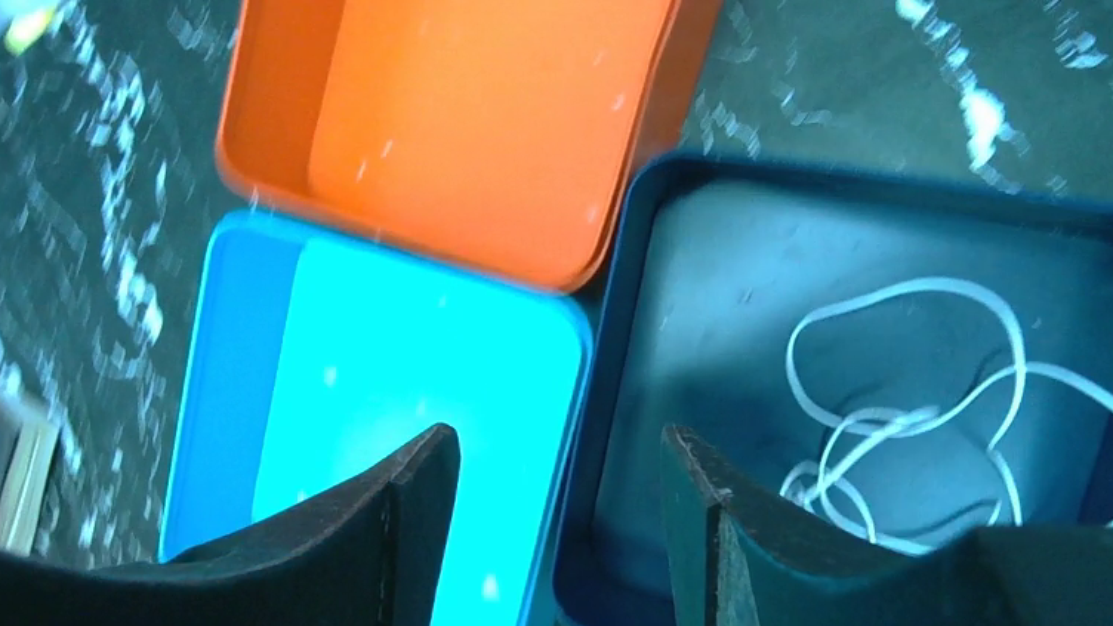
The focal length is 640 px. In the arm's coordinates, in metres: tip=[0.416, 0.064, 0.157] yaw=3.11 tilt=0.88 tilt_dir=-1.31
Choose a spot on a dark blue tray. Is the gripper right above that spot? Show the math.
Dark blue tray: at (876, 230)
Where the gripper would land: (674, 389)
Gap right in the image ≈ 0.081 m
Gap up in the image ≈ 0.065 m
Image right, in the arm's axes = (cos(yaw), sin(yaw)) = (cos(3.11), sin(3.11)) = (-1.000, 0.032)
Image up, in the arm's axes = (-sin(yaw), cos(yaw)) = (-0.032, -1.000)
Move = gap right × image right + gap up × image up = 0.081 × (-1.000, 0.032) + 0.065 × (-0.032, -1.000) = (-0.083, -0.062) m
New position = tip + move = (0.416, 0.064) + (-0.083, -0.062) = (0.333, 0.002) m
Length of the move = √((-0.083)² + (-0.062)²) = 0.104 m
Lined up (within 0.02 m)? 0.104 ≥ 0.02, so no
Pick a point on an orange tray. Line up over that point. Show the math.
Orange tray: at (446, 125)
Where the gripper would land: (674, 389)
Gap right in the image ≈ -0.109 m
Gap up in the image ≈ 0.126 m
Image right, in the arm's axes = (cos(yaw), sin(yaw)) = (cos(3.11), sin(3.11)) = (-1.000, 0.032)
Image up, in the arm's axes = (-sin(yaw), cos(yaw)) = (-0.032, -1.000)
Move = gap right × image right + gap up × image up = -0.109 × (-1.000, 0.032) + 0.126 × (-0.032, -1.000) = (0.105, -0.129) m
New position = tip + move = (0.416, 0.064) + (0.105, -0.129) = (0.521, -0.065) m
Length of the move = √(0.105² + (-0.129)²) = 0.166 m
Lined up already (within 0.02 m)? 0.166 ≥ 0.02, so no
